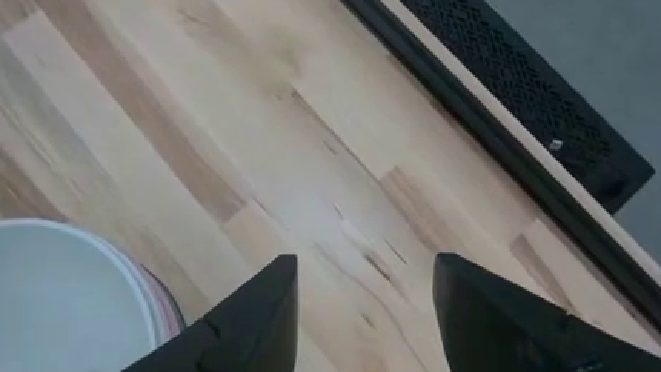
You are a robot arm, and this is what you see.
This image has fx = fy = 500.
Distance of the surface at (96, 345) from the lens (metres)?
0.256 m
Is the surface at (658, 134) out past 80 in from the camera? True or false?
False
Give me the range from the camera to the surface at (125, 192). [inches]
16.5 in
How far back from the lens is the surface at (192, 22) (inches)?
18.3 in
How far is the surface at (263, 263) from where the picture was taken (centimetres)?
41.5 cm
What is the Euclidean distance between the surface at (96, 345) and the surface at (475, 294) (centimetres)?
23.5 cm
